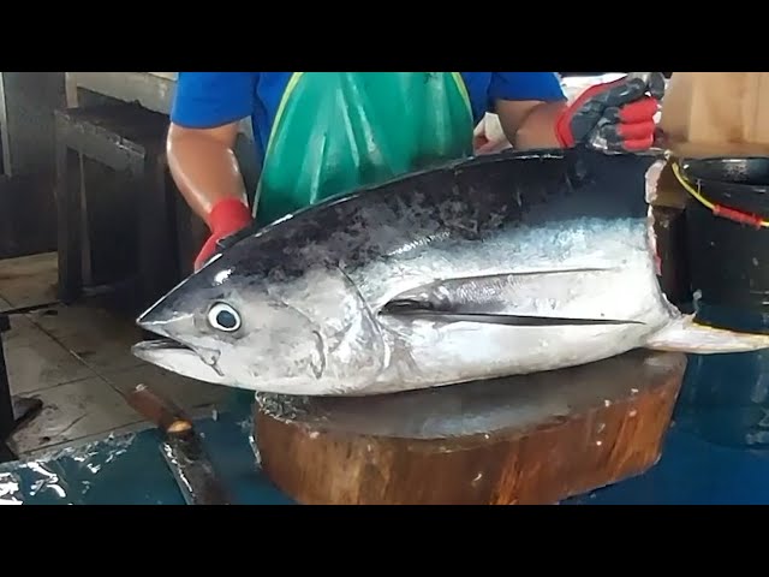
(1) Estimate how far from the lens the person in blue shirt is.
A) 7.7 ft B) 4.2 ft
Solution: A
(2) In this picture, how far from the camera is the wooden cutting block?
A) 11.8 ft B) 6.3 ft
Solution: B
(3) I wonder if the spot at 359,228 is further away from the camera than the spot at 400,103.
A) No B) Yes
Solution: A
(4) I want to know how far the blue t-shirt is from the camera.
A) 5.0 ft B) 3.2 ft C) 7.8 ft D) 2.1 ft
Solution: C
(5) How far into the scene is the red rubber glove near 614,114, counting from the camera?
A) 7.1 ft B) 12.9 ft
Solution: A
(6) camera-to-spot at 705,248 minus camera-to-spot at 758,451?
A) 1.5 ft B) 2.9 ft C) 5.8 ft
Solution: A
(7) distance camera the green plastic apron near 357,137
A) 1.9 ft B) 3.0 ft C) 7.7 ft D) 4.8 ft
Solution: C
